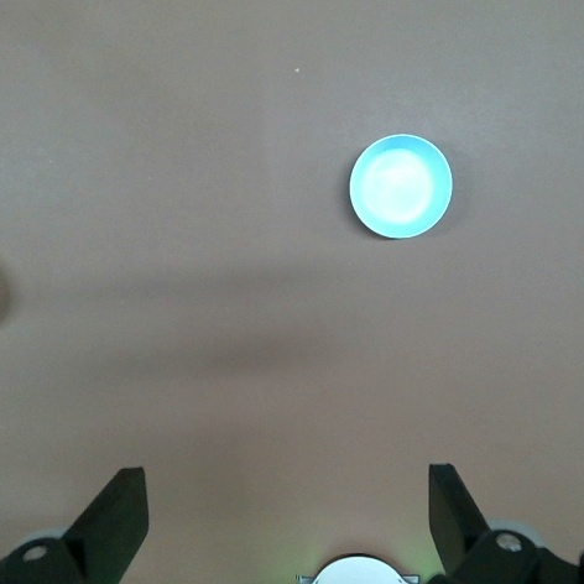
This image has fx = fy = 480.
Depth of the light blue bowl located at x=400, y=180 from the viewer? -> I'd estimate 601 mm.
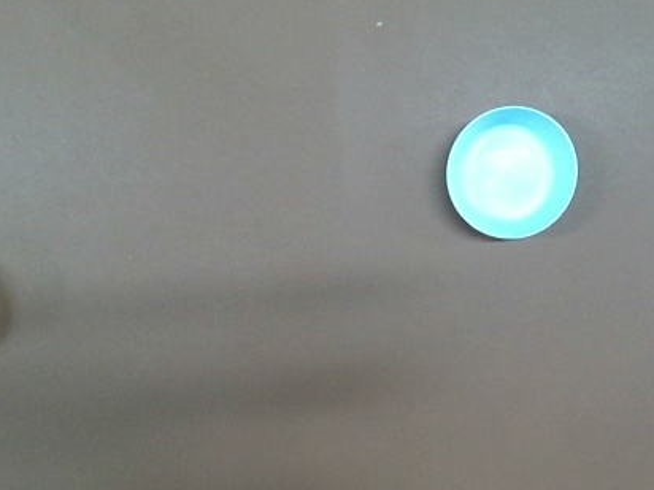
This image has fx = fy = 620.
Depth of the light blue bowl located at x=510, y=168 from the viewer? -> I'd estimate 603 mm.
